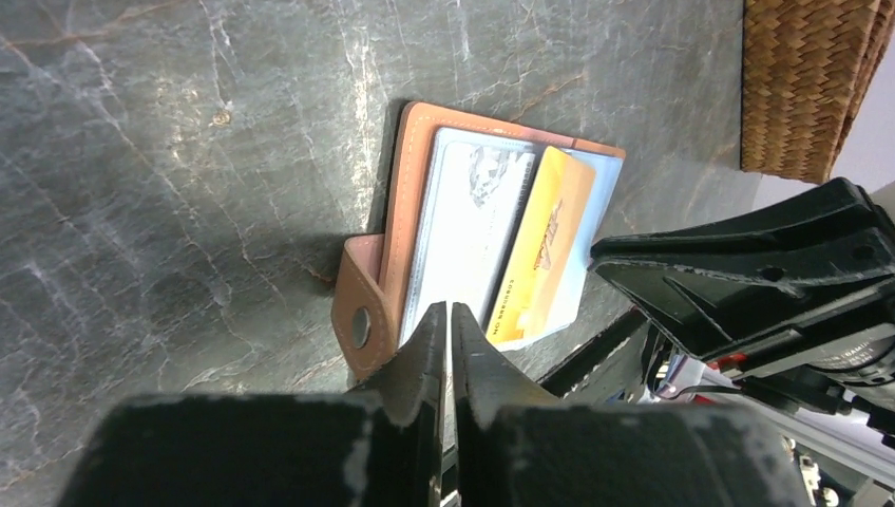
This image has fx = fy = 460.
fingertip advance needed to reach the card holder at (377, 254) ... 0.011 metres
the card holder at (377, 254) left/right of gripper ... Left
